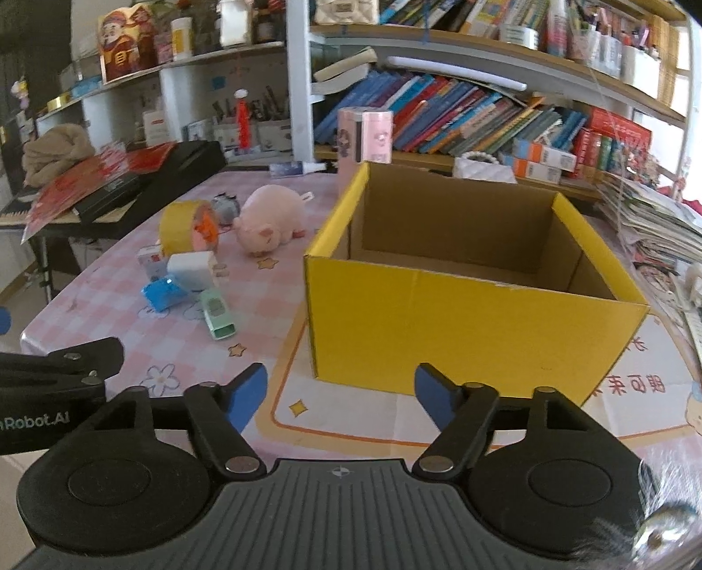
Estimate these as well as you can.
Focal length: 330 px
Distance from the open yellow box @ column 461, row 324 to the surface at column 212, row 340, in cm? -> 22.9 centimeters.
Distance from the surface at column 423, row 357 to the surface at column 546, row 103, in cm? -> 74.1 centimeters.
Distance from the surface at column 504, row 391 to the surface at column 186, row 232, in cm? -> 35.6 centimeters.
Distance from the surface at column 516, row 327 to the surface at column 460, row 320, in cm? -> 3.8 centimeters.
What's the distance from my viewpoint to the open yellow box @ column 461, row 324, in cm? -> 20.0 centimeters.
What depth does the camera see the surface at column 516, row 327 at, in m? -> 0.190 meters.
